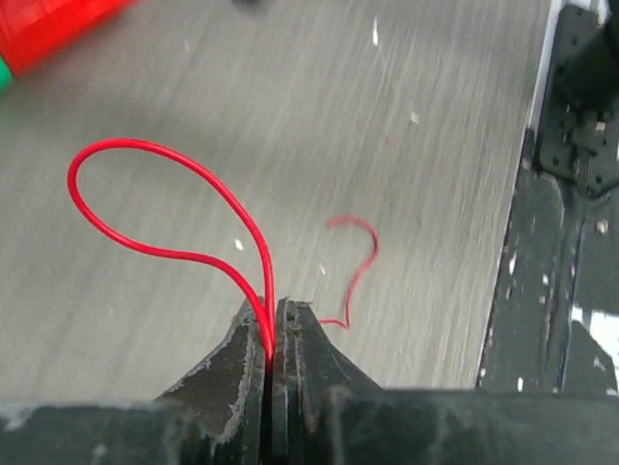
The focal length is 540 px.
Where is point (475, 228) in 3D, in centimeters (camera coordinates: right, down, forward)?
(12.9, -0.3, 43.0)

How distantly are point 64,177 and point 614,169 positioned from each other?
442 mm

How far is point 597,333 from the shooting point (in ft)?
1.366

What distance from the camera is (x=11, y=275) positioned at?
0.340 meters

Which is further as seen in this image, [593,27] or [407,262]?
[593,27]

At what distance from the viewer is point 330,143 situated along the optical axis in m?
0.429

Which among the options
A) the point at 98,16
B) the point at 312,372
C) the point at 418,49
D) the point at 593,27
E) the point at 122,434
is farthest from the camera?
the point at 593,27

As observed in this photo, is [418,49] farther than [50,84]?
Yes

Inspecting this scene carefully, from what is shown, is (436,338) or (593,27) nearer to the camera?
(436,338)

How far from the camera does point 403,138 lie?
44.6 centimetres

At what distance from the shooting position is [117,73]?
411 millimetres

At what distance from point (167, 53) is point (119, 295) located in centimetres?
19.9

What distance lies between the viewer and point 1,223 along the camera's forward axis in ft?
1.152

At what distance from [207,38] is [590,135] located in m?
0.333

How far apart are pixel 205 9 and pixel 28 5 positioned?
0.137 meters

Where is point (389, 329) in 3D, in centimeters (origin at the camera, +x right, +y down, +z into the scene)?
(5.6, 6.9, 38.3)

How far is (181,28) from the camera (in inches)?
17.29

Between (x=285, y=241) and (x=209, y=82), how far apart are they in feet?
0.471

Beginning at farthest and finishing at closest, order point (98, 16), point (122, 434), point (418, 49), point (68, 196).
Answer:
point (418, 49) > point (98, 16) > point (68, 196) > point (122, 434)

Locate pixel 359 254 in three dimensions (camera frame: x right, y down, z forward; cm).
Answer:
(3.6, 1.6, 40.0)

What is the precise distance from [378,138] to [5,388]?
1.042 ft

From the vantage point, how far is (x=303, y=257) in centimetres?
38.9

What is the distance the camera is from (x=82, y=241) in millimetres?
359
